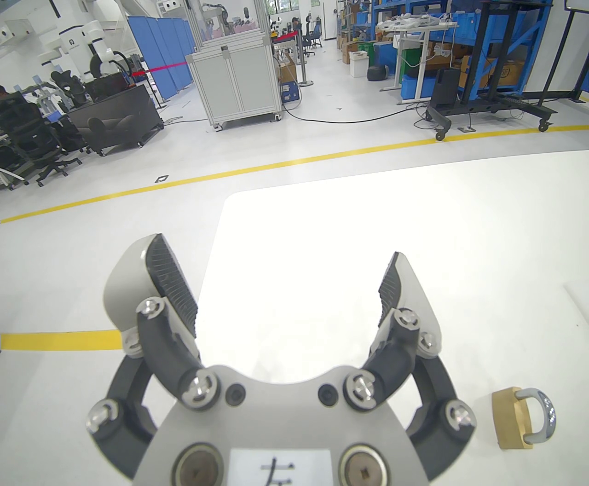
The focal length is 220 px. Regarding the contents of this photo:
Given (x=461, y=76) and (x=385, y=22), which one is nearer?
(x=461, y=76)

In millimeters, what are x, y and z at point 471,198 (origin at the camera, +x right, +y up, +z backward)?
(310, 74, -352)

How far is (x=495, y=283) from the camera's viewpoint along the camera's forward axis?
25.2cm

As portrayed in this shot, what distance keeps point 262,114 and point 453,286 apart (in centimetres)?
350.2

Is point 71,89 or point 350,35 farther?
point 350,35

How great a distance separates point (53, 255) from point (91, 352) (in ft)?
3.844

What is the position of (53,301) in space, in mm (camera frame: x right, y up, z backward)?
(-1497, -372, -1308)

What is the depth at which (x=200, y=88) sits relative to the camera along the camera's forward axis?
2.613m

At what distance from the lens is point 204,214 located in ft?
5.464

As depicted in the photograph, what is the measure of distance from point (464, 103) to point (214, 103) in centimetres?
275.9

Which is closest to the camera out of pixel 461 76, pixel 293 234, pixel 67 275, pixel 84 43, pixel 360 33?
pixel 293 234

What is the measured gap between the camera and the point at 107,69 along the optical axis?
269.8 cm

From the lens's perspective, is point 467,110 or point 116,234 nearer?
point 116,234

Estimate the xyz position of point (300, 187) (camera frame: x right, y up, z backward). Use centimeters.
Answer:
(2.9, 11.4, -44.9)

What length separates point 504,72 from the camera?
2.048 m

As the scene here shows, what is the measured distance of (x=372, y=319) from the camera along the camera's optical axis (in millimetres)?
252

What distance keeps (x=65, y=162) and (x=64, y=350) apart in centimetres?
338.4

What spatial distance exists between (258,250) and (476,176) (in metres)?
0.421

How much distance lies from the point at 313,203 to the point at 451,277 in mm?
241

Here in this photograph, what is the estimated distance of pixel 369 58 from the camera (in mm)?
3981

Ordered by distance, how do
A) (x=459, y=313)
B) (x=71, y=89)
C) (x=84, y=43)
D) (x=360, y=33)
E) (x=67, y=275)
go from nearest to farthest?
(x=459, y=313)
(x=67, y=275)
(x=84, y=43)
(x=71, y=89)
(x=360, y=33)

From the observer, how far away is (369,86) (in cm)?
342.2

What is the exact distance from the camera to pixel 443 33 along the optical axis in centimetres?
228.0
